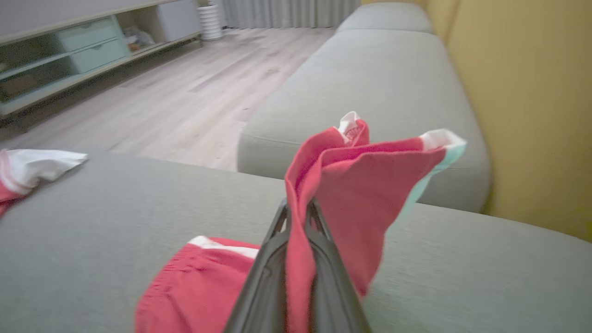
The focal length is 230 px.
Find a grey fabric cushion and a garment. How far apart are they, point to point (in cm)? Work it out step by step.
Grey fabric cushion: pixel (379, 73), depth ≈ 67.1 cm
Garment: pixel (188, 290), depth ≈ 16.9 cm
Gap across the image ≈ 52.5 cm
Depth gap = 67.1 − 16.9 = 50.2 cm
Distance = √(gap across the image² + depth gap²) = √(52.5² + 50.2²) = 72.6 cm
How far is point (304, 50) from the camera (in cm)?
225.8
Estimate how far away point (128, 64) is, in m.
2.342
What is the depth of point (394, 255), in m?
0.245
